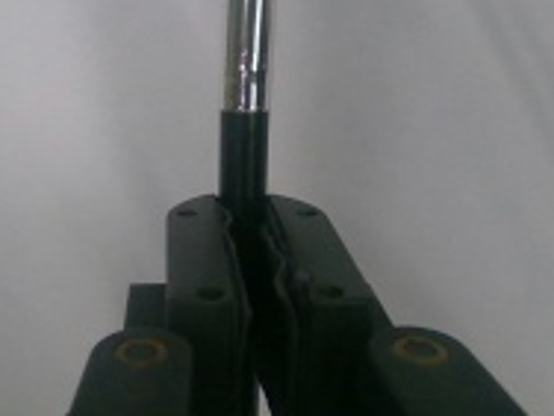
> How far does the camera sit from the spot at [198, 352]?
74 mm or so.
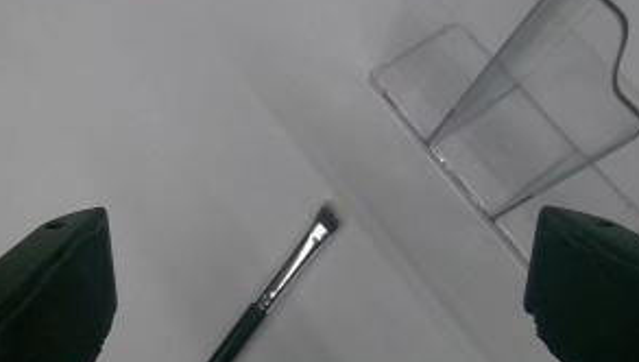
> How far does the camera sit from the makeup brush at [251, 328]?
178 mm or so.
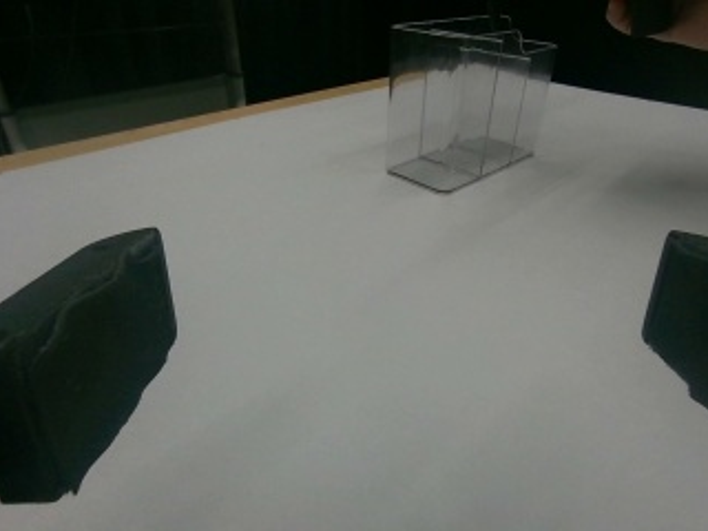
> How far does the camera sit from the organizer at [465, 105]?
309 mm or so.
